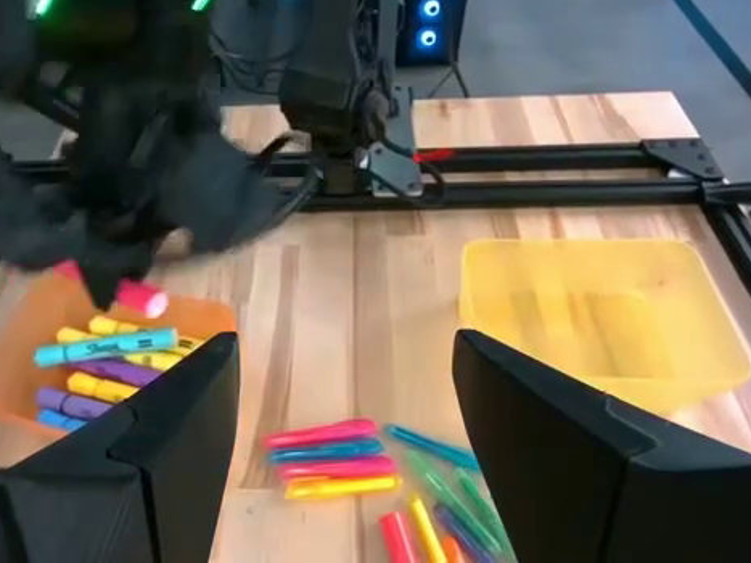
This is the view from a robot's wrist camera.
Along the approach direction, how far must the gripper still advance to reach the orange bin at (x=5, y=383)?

26.8 cm

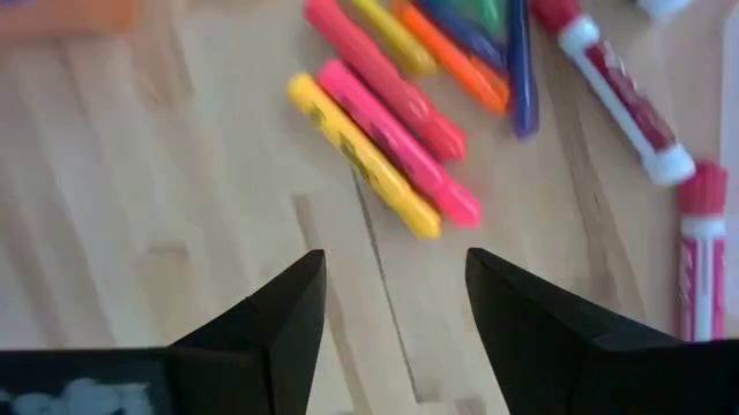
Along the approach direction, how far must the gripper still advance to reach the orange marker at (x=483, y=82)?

11.6 cm

